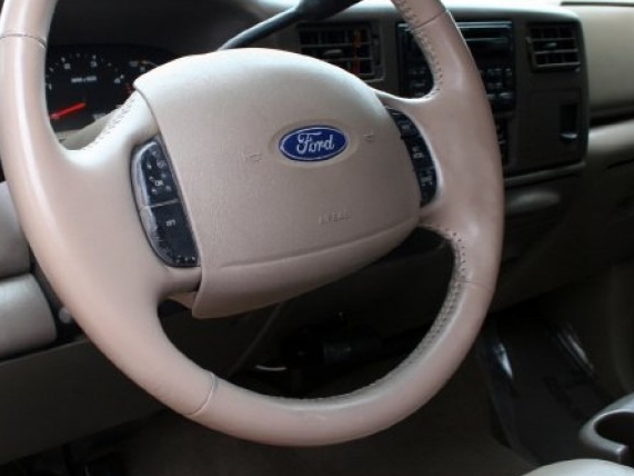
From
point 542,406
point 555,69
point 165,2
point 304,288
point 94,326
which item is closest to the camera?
point 94,326

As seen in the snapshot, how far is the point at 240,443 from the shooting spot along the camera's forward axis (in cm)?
194

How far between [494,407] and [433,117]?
1194 millimetres

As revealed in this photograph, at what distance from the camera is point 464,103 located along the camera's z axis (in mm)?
1204

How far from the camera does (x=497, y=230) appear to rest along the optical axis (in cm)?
118

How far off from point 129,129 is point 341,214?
9.9 inches

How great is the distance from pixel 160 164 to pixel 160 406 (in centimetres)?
69

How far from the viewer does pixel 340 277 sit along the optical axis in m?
1.08

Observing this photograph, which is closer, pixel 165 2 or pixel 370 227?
pixel 370 227

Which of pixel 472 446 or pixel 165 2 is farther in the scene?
pixel 472 446

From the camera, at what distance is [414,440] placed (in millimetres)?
2102

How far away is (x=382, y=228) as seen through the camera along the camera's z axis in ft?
3.53

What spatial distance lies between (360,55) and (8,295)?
661mm

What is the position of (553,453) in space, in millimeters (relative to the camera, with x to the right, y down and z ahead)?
(523, 478, 2138)

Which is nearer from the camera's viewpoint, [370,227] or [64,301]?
[64,301]

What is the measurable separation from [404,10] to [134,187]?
45 centimetres

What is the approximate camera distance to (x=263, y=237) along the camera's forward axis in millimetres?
952

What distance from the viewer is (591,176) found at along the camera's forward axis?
2044 mm

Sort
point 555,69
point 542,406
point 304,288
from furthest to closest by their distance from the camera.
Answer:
point 542,406 → point 555,69 → point 304,288

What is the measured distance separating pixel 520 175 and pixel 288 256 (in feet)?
3.21

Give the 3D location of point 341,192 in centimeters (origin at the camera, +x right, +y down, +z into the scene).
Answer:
(3, -5, 102)

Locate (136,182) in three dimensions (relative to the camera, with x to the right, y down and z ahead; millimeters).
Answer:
(-178, -54, 902)

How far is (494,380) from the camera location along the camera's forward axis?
2.28 metres
